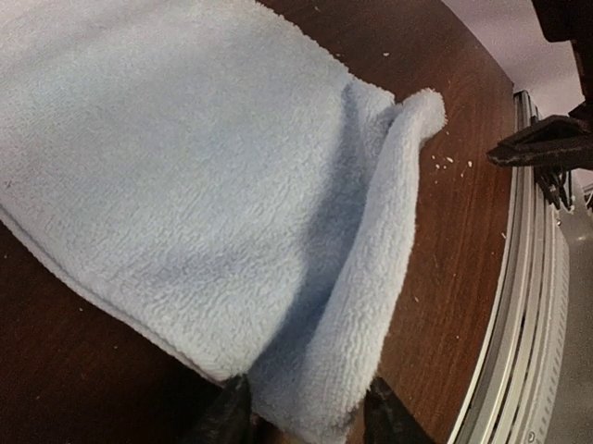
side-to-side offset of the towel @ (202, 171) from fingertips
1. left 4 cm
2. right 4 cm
1
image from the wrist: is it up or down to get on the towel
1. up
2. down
1
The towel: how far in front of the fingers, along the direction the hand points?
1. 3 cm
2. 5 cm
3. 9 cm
2
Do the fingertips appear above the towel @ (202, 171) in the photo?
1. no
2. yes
1
